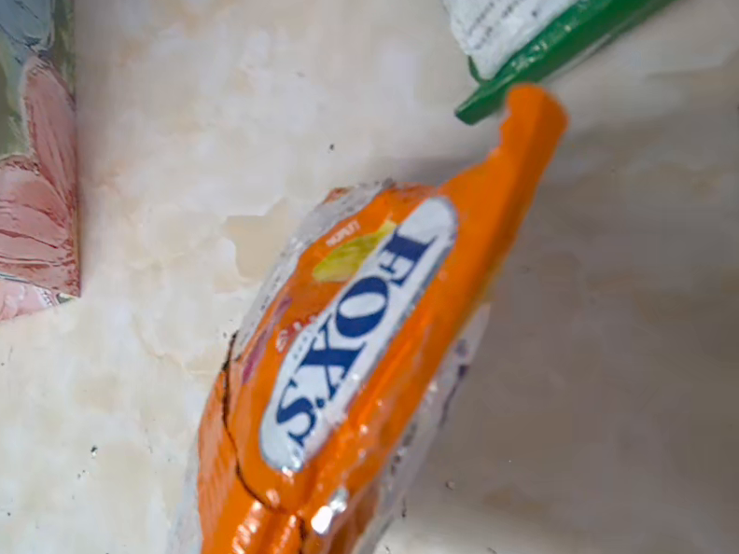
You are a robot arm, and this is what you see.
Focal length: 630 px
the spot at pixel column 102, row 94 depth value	30 cm.
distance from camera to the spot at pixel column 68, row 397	27 cm.
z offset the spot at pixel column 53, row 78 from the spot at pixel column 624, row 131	7 cm.
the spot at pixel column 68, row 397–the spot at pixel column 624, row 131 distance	24 cm.
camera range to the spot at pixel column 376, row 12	25 cm.
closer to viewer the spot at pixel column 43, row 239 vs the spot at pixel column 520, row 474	The spot at pixel column 520, row 474.
